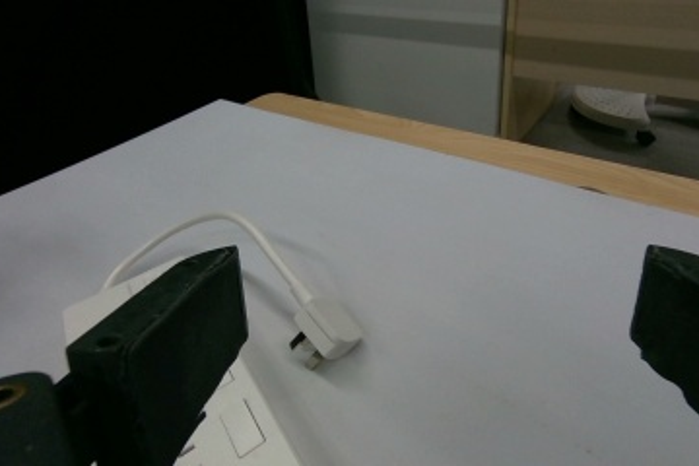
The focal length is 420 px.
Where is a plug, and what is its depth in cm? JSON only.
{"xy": [329, 334], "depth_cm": 24.4}
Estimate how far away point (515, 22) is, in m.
1.359
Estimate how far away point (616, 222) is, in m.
0.352
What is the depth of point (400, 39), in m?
1.509
